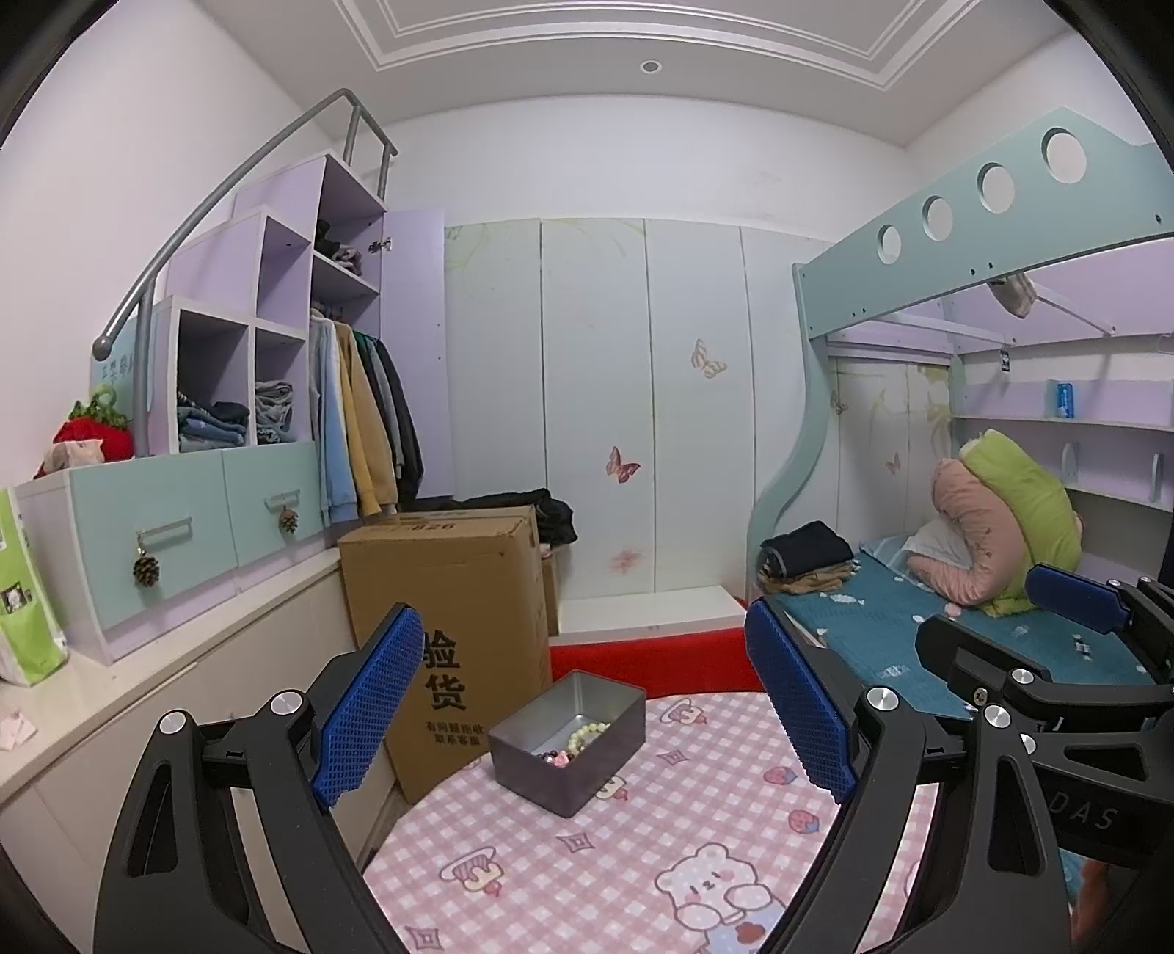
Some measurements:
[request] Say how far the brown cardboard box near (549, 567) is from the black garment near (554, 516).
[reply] 6.3 in
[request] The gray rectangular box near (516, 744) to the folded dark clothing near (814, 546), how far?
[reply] 54.5 in
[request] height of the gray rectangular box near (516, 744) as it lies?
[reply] 2.7 in
